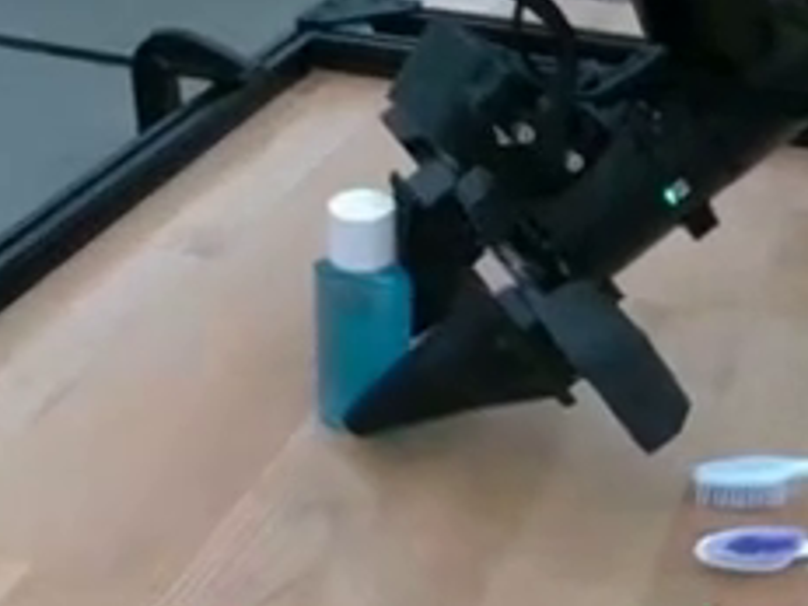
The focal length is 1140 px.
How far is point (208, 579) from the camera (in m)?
0.371
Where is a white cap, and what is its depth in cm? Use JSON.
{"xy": [362, 208], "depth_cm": 37.2}
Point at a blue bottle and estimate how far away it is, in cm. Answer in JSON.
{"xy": [362, 278], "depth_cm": 37.4}
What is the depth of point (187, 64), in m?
0.647
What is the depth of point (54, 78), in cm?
297.9
